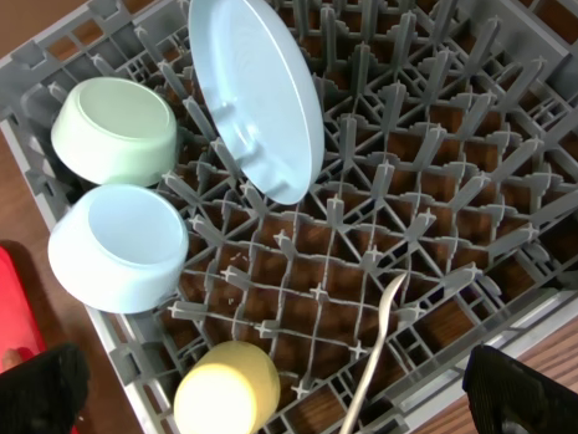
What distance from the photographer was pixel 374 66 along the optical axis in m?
0.435

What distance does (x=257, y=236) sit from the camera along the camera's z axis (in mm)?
405

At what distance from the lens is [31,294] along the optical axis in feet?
1.435

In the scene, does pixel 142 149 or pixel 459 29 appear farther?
pixel 459 29

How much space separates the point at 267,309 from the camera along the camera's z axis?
405 mm

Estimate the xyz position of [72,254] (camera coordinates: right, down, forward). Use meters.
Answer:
(-0.168, 0.029, 0.306)

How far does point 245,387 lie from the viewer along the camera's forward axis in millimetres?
271

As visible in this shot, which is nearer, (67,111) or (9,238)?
(67,111)

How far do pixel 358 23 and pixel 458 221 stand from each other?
24.7cm

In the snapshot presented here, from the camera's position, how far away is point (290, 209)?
41.5cm

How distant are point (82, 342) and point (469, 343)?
381 mm

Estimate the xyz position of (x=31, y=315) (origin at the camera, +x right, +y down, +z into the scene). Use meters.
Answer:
(-0.279, 0.106, 0.423)

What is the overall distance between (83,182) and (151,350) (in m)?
0.195

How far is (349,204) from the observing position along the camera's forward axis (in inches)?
16.29

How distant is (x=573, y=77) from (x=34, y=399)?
1.565 ft

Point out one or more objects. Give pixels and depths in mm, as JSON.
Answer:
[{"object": "rack", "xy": [477, 179], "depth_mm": 325}]

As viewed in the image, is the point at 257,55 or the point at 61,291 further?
the point at 61,291

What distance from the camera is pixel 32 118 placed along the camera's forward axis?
435mm
